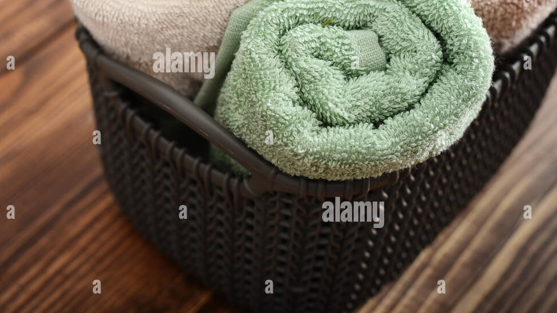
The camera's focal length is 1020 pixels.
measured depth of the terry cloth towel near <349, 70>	407 mm
